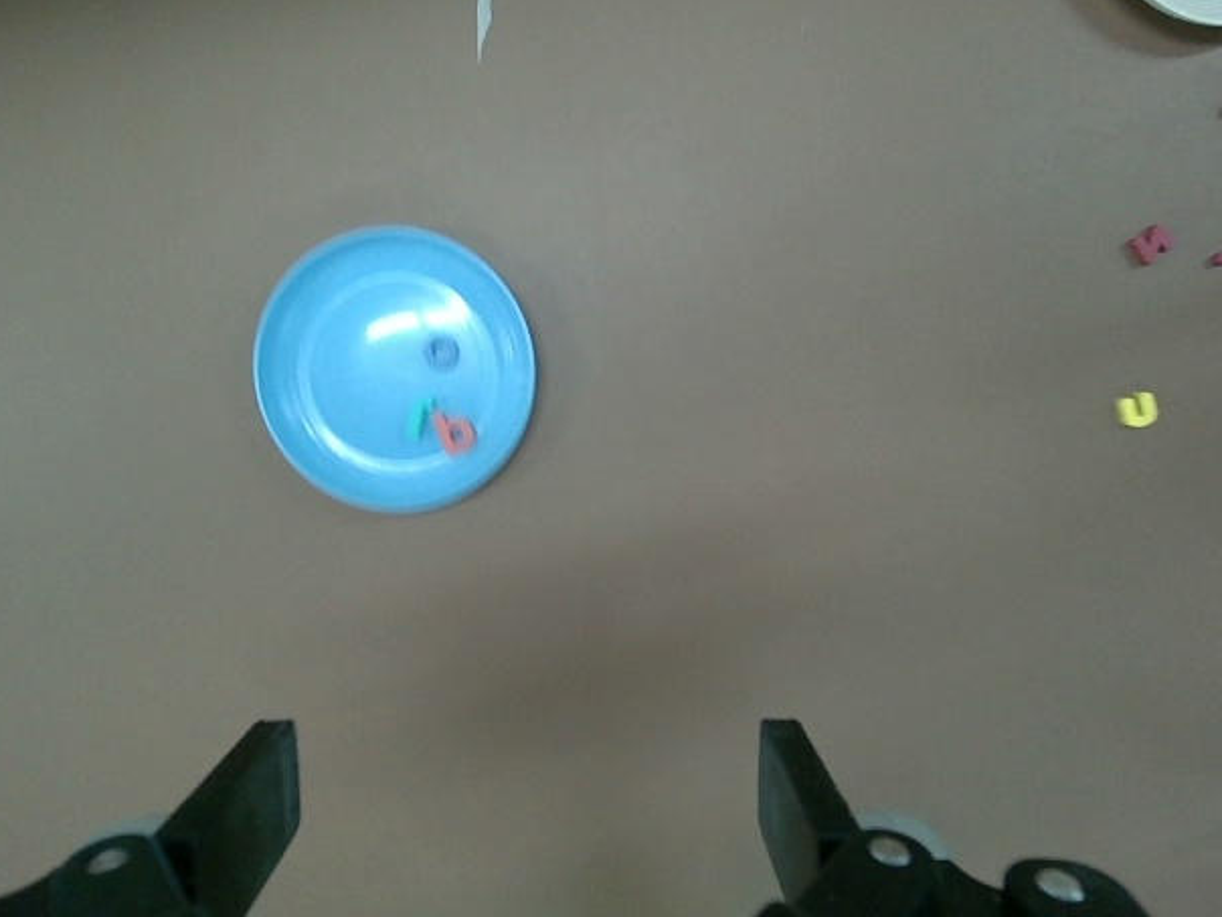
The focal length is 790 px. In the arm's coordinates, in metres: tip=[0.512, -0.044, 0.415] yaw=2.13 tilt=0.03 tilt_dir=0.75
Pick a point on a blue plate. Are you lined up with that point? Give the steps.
Blue plate: pixel (393, 341)
Where the gripper would land: (564, 457)
Error right in the image ≈ -0.121 m
Error up in the image ≈ 0.088 m
Image right, in the arm's axes = (cos(yaw), sin(yaw)) = (cos(2.13), sin(2.13)) = (-0.531, 0.848)
Image up, in the arm's axes = (-sin(yaw), cos(yaw)) = (-0.848, -0.531)
Move = error right × image right + error up × image up = -0.121 × (-0.531, 0.848) + 0.088 × (-0.848, -0.531) = (-0.010, -0.149) m
Goal = tip + move = (0.512, -0.044) + (-0.010, -0.149) = (0.502, -0.193) m
Distance to move = √((-0.010)² + (-0.149)²) = 0.149 m
Lined up (within 0.02 m)? 0.149 ≥ 0.02, so no
